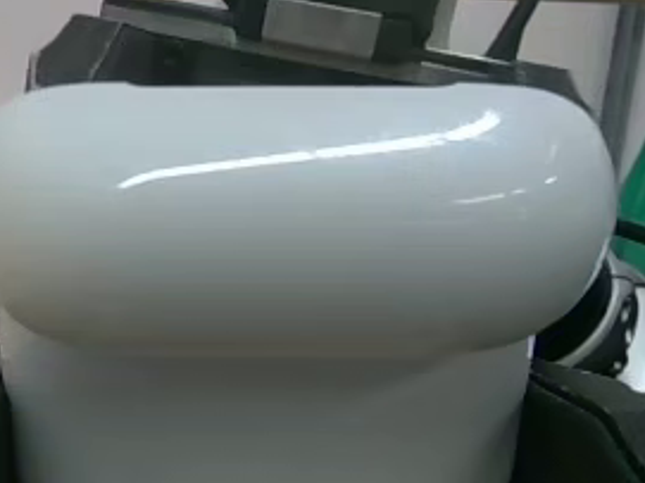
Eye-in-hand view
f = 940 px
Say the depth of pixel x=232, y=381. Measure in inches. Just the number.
3.4
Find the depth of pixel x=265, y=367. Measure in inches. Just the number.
3.4
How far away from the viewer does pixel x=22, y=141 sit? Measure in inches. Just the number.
2.9
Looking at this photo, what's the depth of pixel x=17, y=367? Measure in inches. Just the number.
3.4
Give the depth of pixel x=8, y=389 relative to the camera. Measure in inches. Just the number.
3.5
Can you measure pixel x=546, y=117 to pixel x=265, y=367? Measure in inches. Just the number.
1.2
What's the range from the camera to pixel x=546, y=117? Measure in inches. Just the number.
3.2
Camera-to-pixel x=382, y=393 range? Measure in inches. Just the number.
3.4
